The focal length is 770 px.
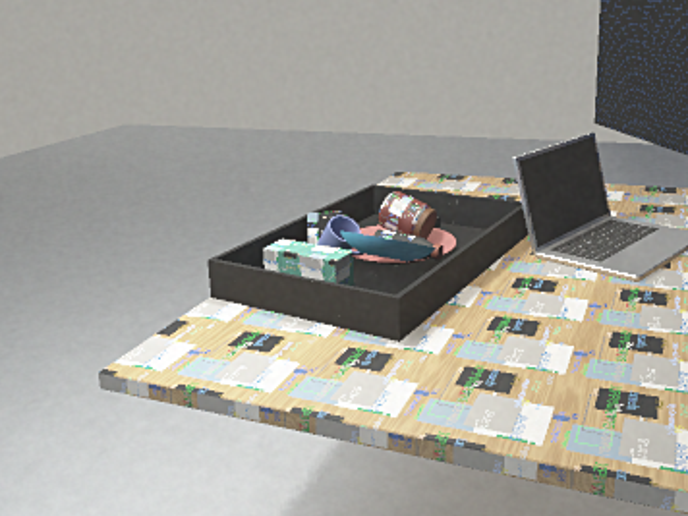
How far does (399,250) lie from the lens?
4.418ft

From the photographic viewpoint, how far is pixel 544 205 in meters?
1.587

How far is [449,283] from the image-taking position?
53.88 inches

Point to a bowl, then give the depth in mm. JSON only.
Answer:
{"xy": [387, 246], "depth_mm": 1340}

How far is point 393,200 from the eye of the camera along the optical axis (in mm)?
1633

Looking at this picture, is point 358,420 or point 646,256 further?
point 646,256

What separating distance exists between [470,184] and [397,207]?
0.577 meters

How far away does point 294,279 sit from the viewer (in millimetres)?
1313

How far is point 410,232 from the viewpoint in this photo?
161.8 centimetres

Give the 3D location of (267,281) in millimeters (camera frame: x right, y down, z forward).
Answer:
(-134, 40, 1349)

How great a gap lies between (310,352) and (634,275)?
63.7cm

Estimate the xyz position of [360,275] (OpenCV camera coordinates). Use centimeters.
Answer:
(3.2, 3.3, 150.8)

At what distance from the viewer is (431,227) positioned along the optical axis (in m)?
1.662

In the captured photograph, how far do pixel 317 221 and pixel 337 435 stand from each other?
0.659m

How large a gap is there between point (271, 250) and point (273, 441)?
945mm

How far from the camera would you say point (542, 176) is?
158.8 cm

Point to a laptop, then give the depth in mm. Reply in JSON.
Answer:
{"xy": [586, 219], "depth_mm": 1697}
